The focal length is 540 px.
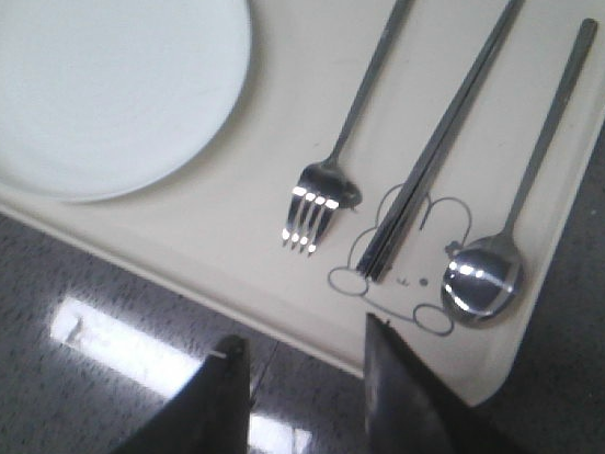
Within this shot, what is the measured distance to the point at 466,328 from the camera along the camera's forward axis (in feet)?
0.90

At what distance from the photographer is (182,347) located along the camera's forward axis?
28.0cm

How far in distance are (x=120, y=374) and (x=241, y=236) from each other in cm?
9.4

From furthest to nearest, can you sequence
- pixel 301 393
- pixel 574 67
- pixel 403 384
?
pixel 574 67 → pixel 301 393 → pixel 403 384

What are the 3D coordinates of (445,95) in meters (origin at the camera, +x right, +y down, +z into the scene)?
(0.079, -0.072, 0.299)

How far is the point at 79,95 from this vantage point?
0.31 metres

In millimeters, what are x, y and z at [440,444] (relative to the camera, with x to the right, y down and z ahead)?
(18, 29, 73)

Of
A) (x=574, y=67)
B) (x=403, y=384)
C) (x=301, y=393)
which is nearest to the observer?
(x=403, y=384)

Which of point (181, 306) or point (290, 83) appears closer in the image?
point (181, 306)

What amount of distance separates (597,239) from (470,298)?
0.242 ft

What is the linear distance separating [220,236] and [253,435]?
103 millimetres

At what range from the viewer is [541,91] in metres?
0.30

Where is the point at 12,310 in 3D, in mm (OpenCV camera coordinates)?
(-154, 45, 290)

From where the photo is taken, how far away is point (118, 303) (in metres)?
0.29

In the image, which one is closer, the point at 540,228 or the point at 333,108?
the point at 540,228

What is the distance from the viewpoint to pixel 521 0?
30.6cm

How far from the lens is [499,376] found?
260mm

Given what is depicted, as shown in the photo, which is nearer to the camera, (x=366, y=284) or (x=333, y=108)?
(x=366, y=284)

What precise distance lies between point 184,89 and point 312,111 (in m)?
0.07

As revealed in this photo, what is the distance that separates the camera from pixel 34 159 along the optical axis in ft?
0.99

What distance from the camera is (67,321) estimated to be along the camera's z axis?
0.940ft

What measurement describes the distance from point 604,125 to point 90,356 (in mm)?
298

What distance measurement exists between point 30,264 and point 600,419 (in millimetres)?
300
